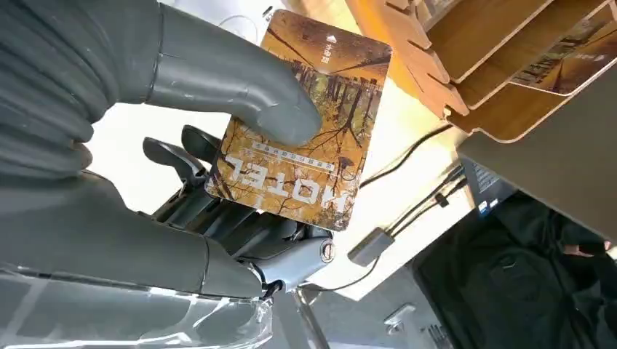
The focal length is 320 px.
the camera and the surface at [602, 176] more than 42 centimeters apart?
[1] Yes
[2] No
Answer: [2] No
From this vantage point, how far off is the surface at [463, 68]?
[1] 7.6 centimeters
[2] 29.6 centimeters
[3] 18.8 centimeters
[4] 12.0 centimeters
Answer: [3] 18.8 centimeters
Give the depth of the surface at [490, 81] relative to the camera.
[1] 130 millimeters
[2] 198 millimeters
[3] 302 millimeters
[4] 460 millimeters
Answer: [2] 198 millimeters
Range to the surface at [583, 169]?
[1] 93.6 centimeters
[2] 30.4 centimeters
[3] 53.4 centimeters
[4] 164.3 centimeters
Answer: [2] 30.4 centimeters
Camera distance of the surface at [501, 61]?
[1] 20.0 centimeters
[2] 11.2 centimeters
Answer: [1] 20.0 centimeters
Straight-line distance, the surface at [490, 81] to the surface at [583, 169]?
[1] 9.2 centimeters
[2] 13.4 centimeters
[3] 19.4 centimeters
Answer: [3] 19.4 centimeters
